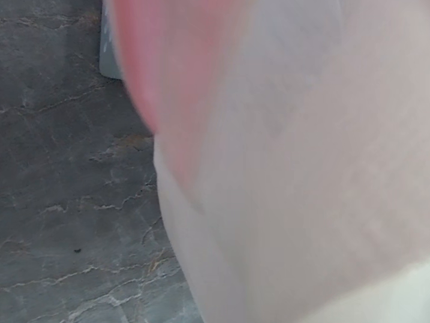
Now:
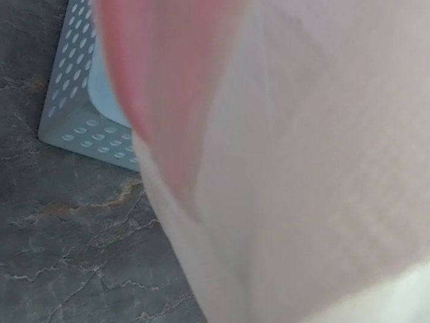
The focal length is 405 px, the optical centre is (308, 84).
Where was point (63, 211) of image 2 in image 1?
[139, 141]
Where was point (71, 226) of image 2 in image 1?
[149, 154]
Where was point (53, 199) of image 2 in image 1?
[127, 131]
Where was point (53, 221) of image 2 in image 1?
[130, 152]
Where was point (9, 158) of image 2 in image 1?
[77, 97]
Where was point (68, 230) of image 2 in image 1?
[146, 159]
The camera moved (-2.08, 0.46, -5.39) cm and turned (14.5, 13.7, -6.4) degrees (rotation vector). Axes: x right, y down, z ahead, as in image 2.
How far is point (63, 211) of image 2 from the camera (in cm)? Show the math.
Match in image 1: (139, 141)
Lens distortion: small, but non-square pixels can throw off triangulation
Estimated depth ~ 31.0 cm
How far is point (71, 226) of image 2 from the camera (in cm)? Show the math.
Match in image 1: (149, 154)
Lens distortion: small, but non-square pixels can throw off triangulation
Estimated depth ~ 31.1 cm
